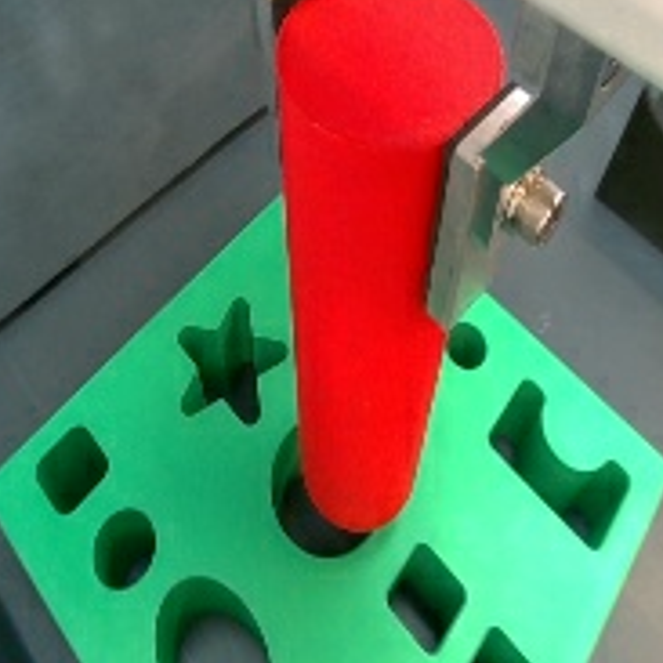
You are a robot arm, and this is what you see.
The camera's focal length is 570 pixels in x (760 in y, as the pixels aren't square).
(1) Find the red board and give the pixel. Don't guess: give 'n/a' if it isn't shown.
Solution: n/a
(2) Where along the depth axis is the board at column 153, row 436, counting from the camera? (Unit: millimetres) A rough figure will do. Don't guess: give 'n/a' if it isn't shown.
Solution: approx. 267 mm
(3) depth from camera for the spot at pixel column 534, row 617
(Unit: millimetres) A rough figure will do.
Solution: approx. 240 mm
